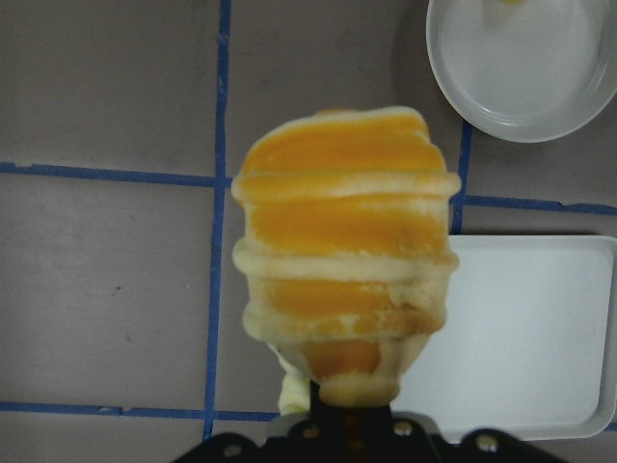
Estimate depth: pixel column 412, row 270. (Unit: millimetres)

117 millimetres

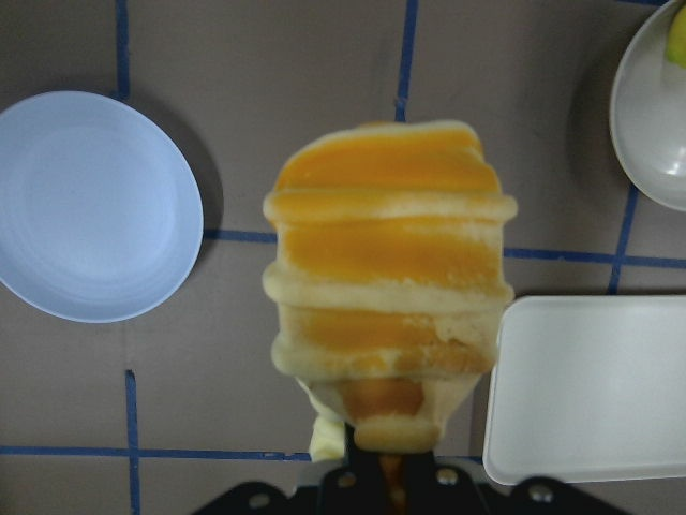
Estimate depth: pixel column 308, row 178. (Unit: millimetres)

124 millimetres

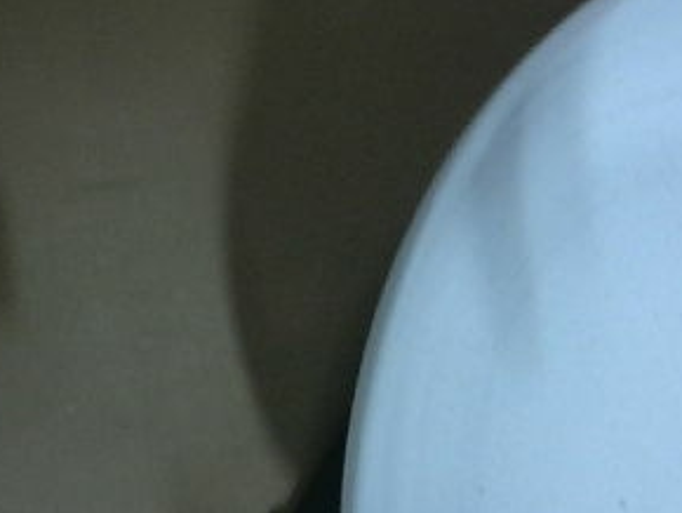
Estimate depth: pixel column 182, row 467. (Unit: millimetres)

226 millimetres

